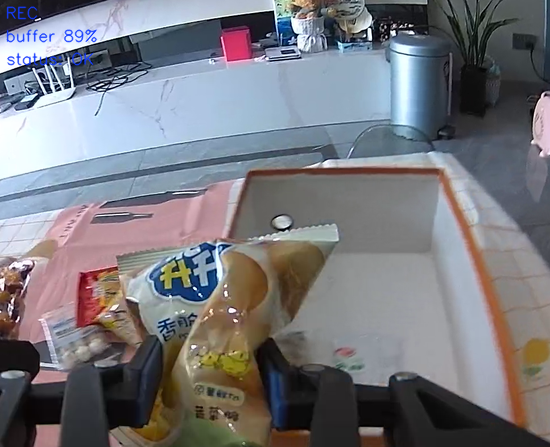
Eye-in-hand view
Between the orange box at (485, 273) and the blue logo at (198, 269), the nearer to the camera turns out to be the blue logo.
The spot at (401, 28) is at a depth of 1.75 m.
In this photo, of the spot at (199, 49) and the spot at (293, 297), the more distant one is the spot at (199, 49).
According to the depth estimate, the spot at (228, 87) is 1.70 m from the camera.
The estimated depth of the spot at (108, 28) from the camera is 1.71 m.
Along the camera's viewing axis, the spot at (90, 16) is 1.66 m out.
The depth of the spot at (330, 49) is 1.75 m.
